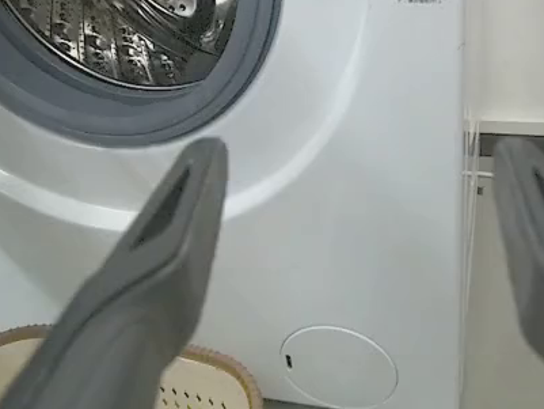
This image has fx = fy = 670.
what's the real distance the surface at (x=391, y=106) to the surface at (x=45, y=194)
35.5 centimetres
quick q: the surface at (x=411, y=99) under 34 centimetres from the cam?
no
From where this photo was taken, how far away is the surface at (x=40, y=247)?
68.0 centimetres
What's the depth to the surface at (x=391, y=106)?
46.9 centimetres
